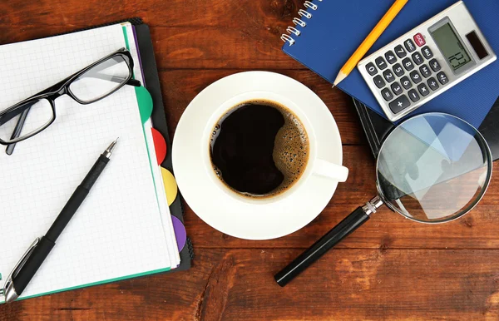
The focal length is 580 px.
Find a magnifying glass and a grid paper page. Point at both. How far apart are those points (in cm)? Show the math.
Magnifying glass: pixel (417, 180), depth ≈ 49.1 cm
Grid paper page: pixel (155, 165), depth ≈ 49.6 cm
Difference across the image ≈ 22.2 cm
Depth difference = 49.6 − 49.1 = 0.5 cm
Straight-line distance = √(difference across the image² + depth difference²) = √(22.2² + 0.5²) = 22.2 cm
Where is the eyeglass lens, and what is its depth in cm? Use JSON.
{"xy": [101, 80], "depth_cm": 48.7}
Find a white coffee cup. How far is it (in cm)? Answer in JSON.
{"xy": [313, 154], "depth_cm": 43.9}
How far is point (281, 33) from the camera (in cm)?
50.4
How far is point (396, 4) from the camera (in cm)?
46.9
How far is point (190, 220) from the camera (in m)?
0.516
